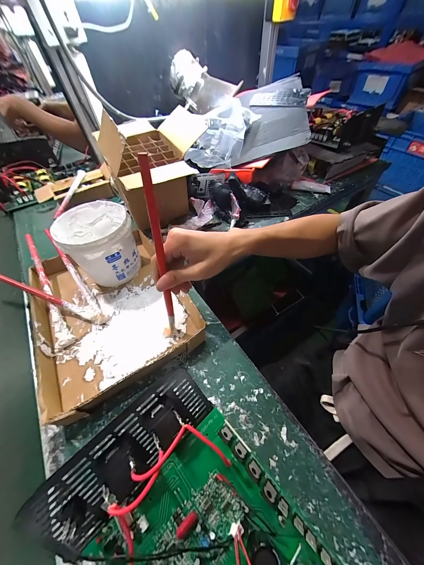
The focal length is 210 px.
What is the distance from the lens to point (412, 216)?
0.775ft

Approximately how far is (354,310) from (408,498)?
2.259 feet

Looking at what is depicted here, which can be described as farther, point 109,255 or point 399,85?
point 399,85

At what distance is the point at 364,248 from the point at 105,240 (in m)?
0.40

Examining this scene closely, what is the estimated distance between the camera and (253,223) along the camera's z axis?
50.8 centimetres

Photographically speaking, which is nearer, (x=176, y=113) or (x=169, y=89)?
(x=176, y=113)

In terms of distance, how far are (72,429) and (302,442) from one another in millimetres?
298

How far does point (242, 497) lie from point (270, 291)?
875 mm

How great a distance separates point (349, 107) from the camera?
68.36 inches

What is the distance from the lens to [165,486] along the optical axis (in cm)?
23.1

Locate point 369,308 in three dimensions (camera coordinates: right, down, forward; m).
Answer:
(0.594, 0.100, 0.775)

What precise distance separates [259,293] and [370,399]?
70.4 centimetres

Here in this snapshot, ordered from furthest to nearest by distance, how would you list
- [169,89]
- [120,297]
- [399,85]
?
[399,85] → [169,89] → [120,297]

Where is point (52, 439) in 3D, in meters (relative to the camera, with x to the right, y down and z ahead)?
(-0.206, 0.204, 0.265)

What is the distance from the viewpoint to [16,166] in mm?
659

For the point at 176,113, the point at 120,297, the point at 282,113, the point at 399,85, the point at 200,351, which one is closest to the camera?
the point at 200,351

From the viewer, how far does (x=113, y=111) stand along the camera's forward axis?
567mm

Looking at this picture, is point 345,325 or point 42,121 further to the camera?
point 345,325

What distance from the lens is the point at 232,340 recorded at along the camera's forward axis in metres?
0.34

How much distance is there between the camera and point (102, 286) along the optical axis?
41.4 centimetres

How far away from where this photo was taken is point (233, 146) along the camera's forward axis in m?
0.52

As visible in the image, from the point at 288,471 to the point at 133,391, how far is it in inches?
8.59

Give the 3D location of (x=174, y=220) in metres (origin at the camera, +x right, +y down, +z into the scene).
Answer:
(-0.097, -0.162, 0.539)
